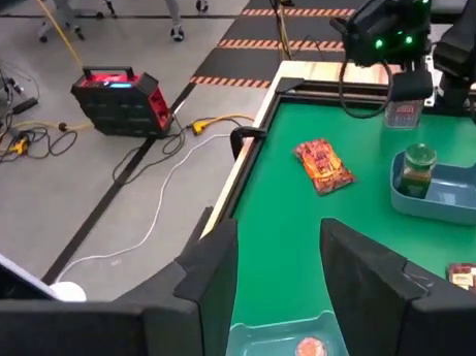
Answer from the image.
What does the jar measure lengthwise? about 0.086 metres
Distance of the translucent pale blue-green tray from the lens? about 0.459 metres
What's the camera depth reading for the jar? about 0.491 metres
